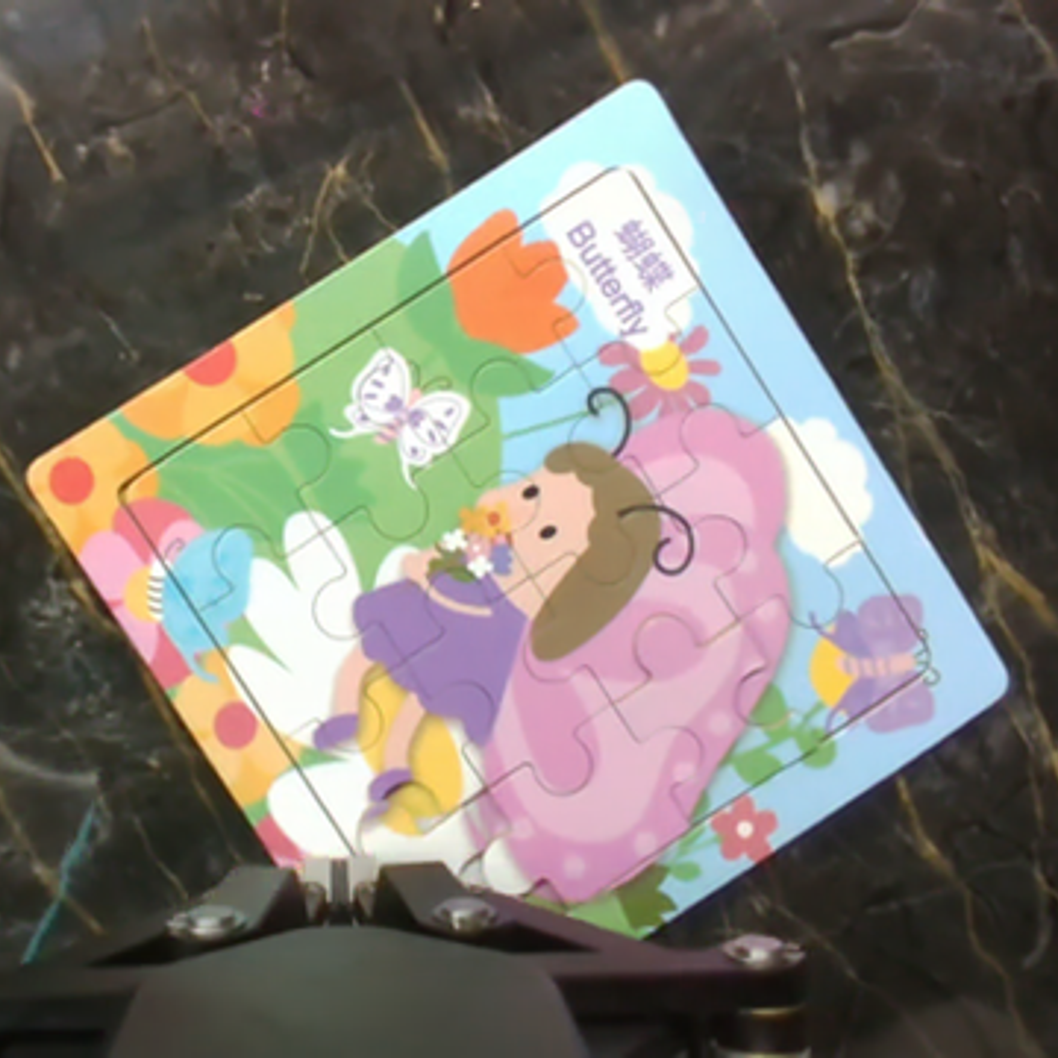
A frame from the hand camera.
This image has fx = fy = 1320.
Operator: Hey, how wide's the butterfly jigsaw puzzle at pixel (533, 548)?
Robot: 14.8 cm.
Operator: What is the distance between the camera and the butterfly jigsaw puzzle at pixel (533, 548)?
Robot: 26.8 cm.
